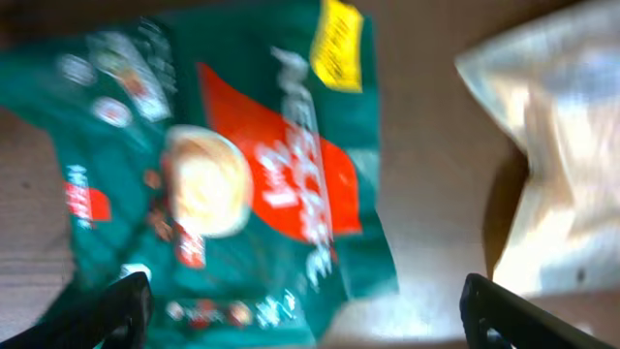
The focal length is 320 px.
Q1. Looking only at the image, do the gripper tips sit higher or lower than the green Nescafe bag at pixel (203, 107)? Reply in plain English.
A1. In the image, the gripper tips appear lower than the green Nescafe bag at pixel (203, 107).

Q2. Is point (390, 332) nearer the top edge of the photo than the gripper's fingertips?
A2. No.

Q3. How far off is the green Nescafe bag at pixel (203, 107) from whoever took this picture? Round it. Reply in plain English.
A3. The distance from the camera to the green Nescafe bag at pixel (203, 107) is 0.16 meters.

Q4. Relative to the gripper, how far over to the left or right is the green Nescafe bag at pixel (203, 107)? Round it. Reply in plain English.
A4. Compared with the fingertips, the green Nescafe bag at pixel (203, 107) sits off to the side by 0.05 meters left.

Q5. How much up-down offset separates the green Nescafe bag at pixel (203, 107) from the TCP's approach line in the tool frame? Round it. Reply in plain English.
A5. On the wrist cam picture, the green Nescafe bag at pixel (203, 107) is away from where the fingers aim, vertically, by 0.04 meters up.

